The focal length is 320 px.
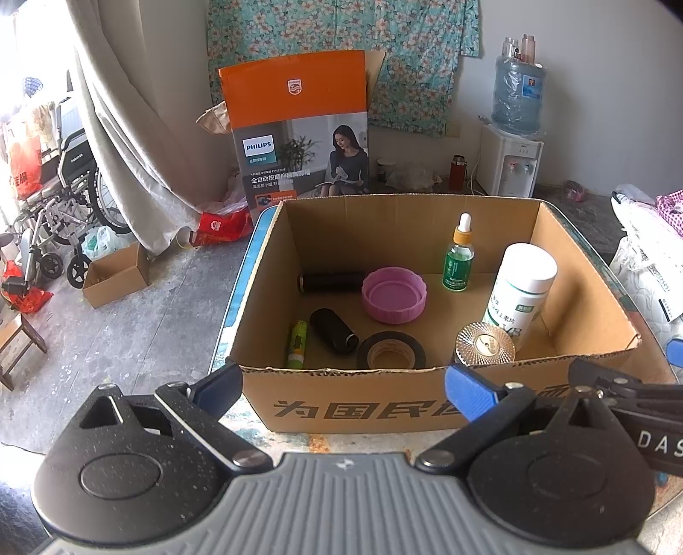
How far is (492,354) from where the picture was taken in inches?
10.21

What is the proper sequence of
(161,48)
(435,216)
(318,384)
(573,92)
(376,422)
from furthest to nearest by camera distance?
(573,92) > (161,48) > (435,216) > (376,422) > (318,384)

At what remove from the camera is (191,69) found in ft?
3.677

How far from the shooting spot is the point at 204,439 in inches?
2.57

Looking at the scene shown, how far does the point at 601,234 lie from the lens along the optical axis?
4.328 feet

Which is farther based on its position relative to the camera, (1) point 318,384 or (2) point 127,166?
(2) point 127,166

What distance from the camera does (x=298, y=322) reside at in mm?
345

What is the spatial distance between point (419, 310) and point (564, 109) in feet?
6.229

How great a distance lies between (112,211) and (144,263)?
37.7cm

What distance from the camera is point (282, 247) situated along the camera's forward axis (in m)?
0.333

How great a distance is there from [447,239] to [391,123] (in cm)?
144.2

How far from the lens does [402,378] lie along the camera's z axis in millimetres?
185

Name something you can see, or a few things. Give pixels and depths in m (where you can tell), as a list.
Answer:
- wheelchair (55,205)
- green dropper bottle (459,256): 0.351 m
- small cardboard box (115,274)
- green tube (296,343): 0.325 m
- white pill bottle (521,295): 0.250 m
- water dispenser (513,124)

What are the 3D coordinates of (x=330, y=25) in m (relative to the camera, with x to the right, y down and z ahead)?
(-0.066, -1.319, 1.173)

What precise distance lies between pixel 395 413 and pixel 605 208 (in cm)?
221.2

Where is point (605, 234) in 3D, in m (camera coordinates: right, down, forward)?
(1.469, -0.323, 1.314)

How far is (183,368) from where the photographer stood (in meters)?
0.900

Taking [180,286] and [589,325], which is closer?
[589,325]
